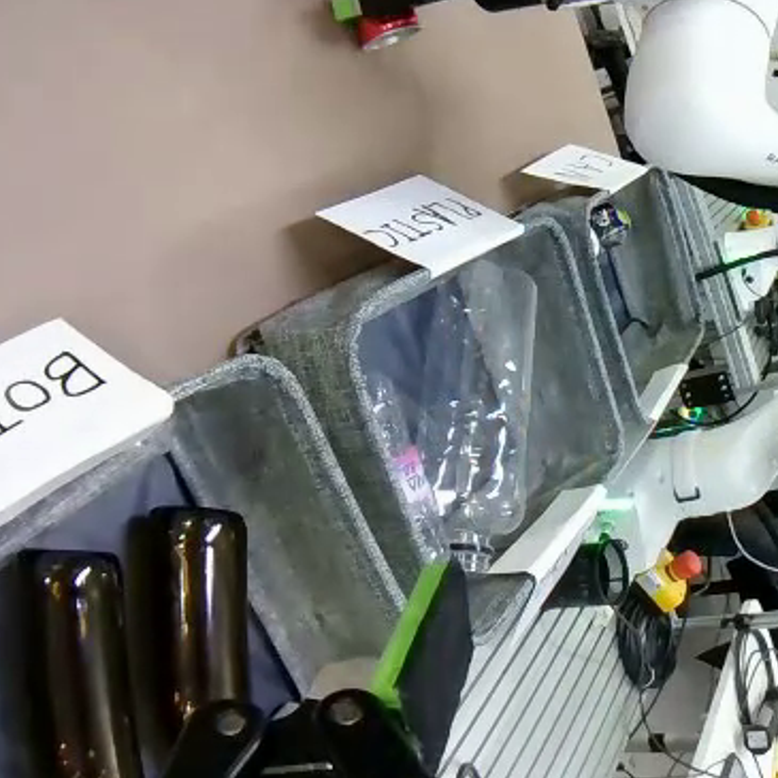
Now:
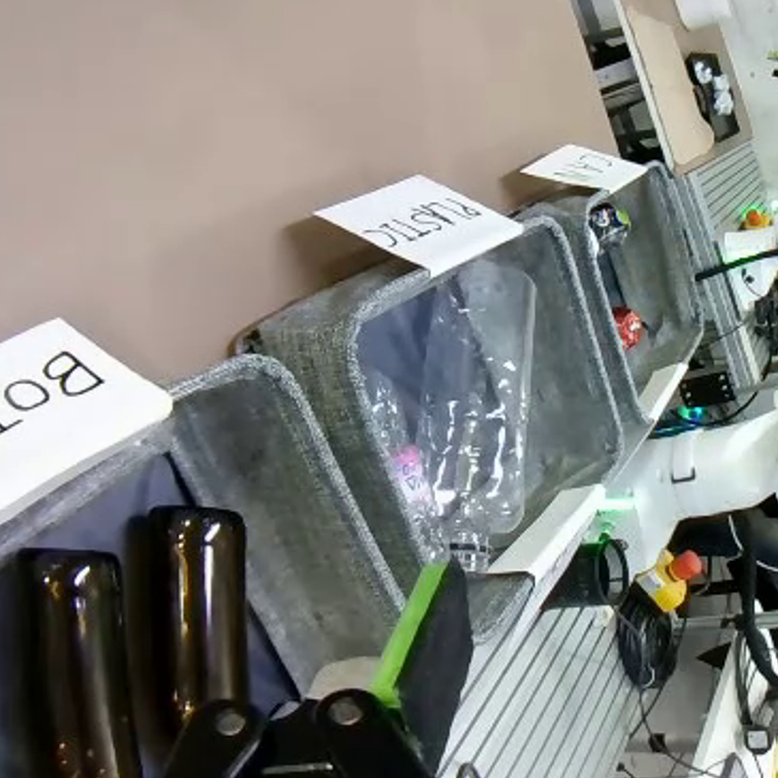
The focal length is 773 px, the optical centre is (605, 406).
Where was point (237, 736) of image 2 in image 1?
on the gripper
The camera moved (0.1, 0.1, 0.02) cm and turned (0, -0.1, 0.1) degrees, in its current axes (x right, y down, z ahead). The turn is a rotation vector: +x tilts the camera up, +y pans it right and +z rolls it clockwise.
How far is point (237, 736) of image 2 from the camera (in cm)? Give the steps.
Match in image 1: it moves with the camera, so can't triangulate
Depth by eye ≈ 8.9 cm
